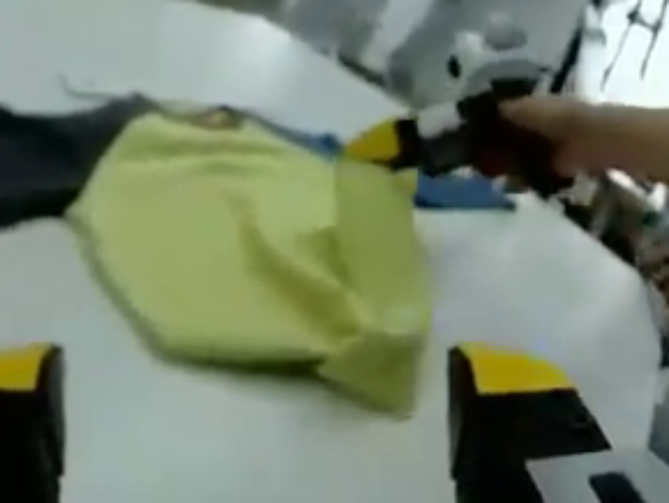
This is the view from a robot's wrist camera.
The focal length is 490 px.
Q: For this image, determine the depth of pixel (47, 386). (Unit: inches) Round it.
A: It's about 3 inches away.
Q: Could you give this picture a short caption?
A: Handling fabric on a tabletop
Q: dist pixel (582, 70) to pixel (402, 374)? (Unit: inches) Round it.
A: Around 42 inches, point to point.
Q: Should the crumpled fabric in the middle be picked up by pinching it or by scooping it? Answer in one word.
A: Pinching
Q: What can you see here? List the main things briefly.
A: Cloths, a table, gripper jaws, a hand holding a tool
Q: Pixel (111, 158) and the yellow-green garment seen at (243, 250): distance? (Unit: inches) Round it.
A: Straight line: 5 inches.
